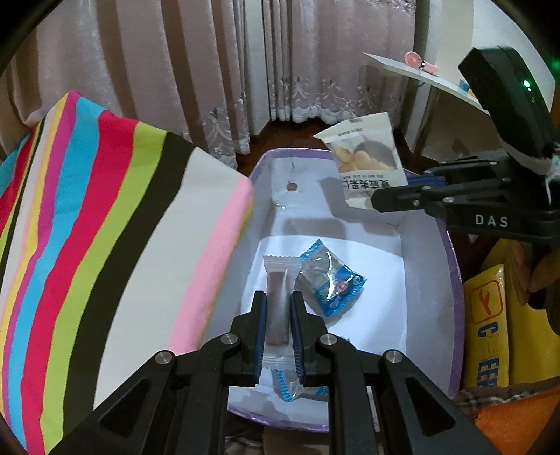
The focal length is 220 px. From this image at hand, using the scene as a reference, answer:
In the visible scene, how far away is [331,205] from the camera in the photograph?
13.34 inches

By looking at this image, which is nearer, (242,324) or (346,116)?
(242,324)

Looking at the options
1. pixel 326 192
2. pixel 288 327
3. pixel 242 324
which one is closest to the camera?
pixel 242 324

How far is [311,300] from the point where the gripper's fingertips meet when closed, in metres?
0.149

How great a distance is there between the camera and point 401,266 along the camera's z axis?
0.299 meters

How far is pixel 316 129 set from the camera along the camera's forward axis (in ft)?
4.323

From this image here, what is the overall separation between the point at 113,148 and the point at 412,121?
1516 millimetres

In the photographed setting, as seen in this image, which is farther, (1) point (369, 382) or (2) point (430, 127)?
(2) point (430, 127)

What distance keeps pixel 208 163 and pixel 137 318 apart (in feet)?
0.548

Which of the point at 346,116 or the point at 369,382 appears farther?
the point at 346,116

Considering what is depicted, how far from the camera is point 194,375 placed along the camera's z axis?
0.057m

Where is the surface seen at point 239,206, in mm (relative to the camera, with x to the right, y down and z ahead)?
(-34, -32, 193)

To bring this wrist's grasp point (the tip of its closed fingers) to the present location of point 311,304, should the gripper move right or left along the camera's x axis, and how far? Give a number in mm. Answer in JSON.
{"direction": "right", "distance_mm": 45}

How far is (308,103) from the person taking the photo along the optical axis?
120.1cm

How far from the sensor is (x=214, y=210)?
18.9 cm

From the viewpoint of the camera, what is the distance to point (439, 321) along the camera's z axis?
0.179 m

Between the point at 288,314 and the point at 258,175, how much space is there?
0.203 metres

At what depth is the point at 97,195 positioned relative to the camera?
7.83 inches

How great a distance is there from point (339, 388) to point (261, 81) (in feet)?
4.562

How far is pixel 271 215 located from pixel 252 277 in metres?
0.108

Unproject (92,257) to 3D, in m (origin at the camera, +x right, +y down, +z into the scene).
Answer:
(-0.190, 0.016, 0.162)

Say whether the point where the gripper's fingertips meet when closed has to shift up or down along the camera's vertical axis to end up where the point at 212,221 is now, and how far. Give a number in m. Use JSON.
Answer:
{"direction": "up", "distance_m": 0.053}

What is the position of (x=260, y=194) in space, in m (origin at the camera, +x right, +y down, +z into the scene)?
(-0.022, -0.066, 0.296)

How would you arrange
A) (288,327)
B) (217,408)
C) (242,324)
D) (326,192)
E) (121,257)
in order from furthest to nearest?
(326,192)
(121,257)
(288,327)
(242,324)
(217,408)

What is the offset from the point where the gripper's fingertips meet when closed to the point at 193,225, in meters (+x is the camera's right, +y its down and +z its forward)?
(-0.073, -0.049, 0.049)

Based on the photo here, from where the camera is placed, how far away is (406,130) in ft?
3.780

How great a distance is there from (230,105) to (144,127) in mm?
766
